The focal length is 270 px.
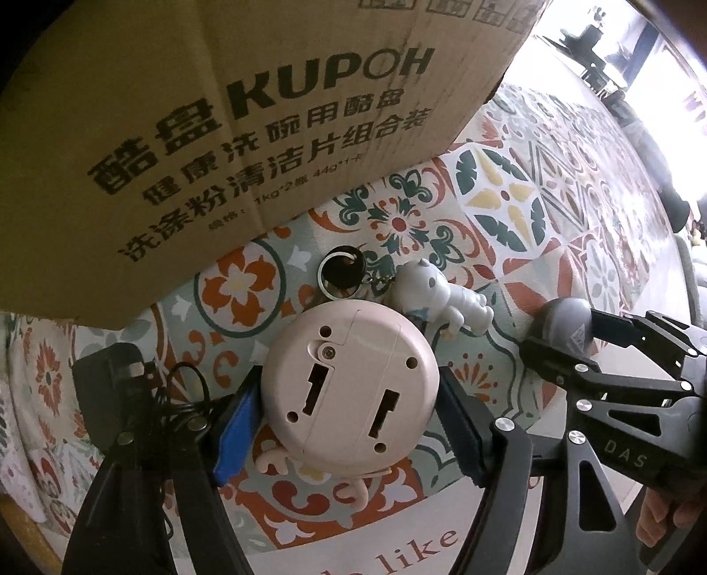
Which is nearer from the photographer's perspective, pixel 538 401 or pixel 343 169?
pixel 343 169

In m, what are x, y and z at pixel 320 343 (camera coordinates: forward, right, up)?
(0.097, -0.011, -0.015)

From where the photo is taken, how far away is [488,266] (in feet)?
0.490

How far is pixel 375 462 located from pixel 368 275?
0.089m

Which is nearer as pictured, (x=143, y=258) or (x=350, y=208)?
(x=143, y=258)

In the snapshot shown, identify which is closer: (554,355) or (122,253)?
(122,253)

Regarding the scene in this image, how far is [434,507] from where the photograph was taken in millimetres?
121

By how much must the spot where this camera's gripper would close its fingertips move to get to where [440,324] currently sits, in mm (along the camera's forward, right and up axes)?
(9, 48, 22)

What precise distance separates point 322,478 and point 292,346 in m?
0.079

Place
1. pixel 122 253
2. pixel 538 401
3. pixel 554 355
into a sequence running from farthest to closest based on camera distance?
pixel 538 401
pixel 554 355
pixel 122 253

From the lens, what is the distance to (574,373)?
8.9cm

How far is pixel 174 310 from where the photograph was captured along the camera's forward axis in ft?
0.403

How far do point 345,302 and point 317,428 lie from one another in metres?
0.048

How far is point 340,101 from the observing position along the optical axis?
68 mm

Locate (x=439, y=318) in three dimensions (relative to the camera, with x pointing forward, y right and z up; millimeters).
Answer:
(122, 42, -8)

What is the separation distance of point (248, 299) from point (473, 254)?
0.129 m

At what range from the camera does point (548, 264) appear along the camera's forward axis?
0.518 feet

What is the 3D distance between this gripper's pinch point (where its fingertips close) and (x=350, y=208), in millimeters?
87

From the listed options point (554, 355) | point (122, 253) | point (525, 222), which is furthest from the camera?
point (525, 222)

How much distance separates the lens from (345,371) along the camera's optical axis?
94 mm

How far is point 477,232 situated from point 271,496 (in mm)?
194

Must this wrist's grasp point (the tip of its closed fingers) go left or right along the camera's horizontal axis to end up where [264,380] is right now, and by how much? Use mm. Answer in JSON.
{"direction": "left", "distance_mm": 32}

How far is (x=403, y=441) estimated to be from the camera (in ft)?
0.292

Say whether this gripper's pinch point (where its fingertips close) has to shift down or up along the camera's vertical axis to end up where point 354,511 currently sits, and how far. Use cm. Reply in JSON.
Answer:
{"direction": "down", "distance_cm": 8.1}

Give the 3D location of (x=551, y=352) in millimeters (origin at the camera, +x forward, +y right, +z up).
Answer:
(112, 105, -27)

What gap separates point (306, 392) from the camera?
0.092m

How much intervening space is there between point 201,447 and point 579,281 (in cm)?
25.6
